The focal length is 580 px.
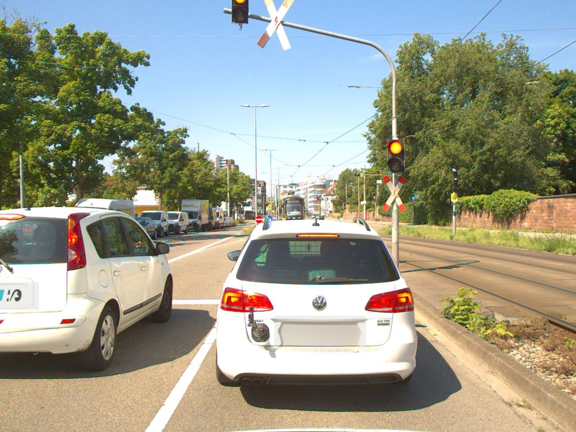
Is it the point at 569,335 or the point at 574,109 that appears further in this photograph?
the point at 574,109

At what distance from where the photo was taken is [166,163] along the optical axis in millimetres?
54853

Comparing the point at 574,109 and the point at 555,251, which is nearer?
the point at 555,251

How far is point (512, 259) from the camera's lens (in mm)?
16849

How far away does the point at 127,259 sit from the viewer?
649cm

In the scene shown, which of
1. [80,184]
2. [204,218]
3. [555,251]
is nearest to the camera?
[555,251]

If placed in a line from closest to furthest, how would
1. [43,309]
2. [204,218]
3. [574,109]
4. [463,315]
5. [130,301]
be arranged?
[43,309] < [130,301] < [463,315] < [204,218] < [574,109]

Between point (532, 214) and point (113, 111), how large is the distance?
83.5 feet

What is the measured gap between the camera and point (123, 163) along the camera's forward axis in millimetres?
46140

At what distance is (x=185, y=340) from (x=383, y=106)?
5256 centimetres

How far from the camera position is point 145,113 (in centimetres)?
3685

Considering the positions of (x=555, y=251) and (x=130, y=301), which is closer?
(x=130, y=301)

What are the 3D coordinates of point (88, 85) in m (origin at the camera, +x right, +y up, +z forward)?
(-11.81, 7.33, 34.71)

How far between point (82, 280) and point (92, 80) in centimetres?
3136

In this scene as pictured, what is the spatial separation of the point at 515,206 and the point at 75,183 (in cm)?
2820

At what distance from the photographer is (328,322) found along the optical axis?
174 inches

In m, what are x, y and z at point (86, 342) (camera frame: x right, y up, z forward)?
(-1.82, -1.10, 5.33)

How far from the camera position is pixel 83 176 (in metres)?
35.8

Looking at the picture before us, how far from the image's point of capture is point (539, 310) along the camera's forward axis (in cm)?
801

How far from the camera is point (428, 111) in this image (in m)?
56.3

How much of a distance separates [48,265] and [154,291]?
7.46 feet

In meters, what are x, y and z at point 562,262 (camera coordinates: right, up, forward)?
(7.36, -1.20, 15.35)

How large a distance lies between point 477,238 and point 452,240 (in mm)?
2157
